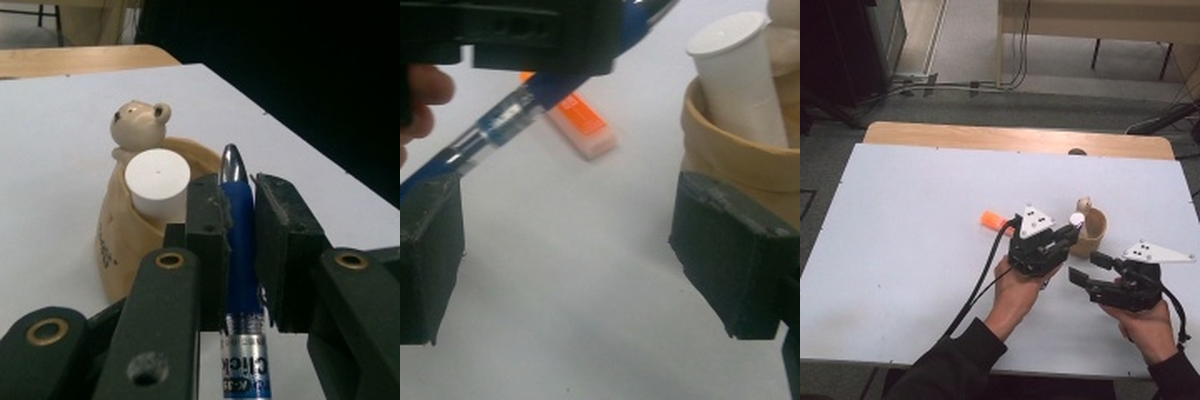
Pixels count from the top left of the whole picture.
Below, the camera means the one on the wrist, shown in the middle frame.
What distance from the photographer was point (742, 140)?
13.0 cm

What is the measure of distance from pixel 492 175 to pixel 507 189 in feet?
0.066

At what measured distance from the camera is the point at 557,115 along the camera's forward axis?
0.865 feet

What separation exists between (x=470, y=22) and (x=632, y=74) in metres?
0.235

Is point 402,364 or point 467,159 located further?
point 402,364

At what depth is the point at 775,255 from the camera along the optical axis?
0.257 ft

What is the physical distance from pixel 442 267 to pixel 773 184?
11.3 centimetres

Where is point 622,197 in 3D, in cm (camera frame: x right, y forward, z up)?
(1.3, 22.3, 0.2)

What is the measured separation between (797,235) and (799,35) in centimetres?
10.8

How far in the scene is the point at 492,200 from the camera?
0.780 ft

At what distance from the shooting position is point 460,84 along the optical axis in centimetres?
34.4

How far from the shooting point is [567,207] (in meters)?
0.224

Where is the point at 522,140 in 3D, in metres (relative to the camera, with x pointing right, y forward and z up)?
(-0.060, 0.272, 0.045)

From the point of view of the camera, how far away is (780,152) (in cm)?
12.5

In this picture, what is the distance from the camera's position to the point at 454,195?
8.8 cm

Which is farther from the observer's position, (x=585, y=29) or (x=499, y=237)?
(x=499, y=237)

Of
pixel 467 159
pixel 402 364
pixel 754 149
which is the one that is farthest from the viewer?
pixel 402 364
